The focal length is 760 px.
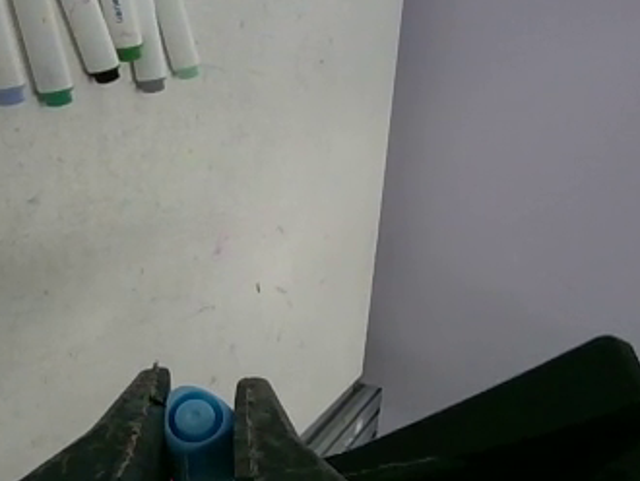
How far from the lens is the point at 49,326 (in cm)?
30.4

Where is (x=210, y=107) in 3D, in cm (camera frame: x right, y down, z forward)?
(-5.8, -7.0, 40.6)

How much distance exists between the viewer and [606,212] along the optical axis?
0.74m

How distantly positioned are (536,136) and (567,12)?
0.359ft

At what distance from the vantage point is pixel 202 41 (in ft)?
1.28

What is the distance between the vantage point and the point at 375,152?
0.70 m

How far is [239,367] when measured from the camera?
49.5cm

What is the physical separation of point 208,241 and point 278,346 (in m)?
0.15

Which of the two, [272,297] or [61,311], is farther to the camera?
[272,297]

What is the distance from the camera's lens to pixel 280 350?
0.56m

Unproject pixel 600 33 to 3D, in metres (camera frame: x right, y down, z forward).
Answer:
(0.243, -0.179, 0.712)

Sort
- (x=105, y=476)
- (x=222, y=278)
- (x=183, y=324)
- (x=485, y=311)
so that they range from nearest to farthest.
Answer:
(x=105, y=476)
(x=183, y=324)
(x=222, y=278)
(x=485, y=311)

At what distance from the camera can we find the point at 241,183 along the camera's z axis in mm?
456

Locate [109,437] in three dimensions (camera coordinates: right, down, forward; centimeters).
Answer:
(-2.9, 2.7, 10.2)

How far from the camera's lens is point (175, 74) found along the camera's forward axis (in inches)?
14.36

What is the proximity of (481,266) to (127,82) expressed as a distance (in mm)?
523

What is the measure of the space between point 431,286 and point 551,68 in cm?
23.5

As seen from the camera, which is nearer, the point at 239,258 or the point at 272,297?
the point at 239,258

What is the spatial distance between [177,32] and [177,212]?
9.1 centimetres

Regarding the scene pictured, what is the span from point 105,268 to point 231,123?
0.13 m

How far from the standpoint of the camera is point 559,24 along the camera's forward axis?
721mm

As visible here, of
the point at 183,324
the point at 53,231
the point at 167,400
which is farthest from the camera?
the point at 183,324

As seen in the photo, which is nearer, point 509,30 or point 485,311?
point 509,30
